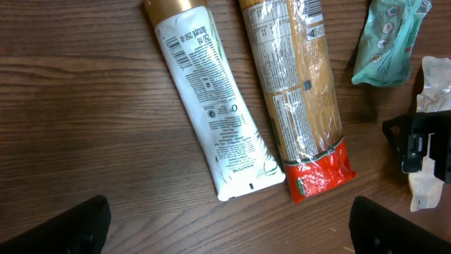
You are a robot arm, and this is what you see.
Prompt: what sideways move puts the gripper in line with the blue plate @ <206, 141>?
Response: I don't see a blue plate.

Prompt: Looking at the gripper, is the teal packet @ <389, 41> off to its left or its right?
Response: It's right for the teal packet @ <389, 41>.

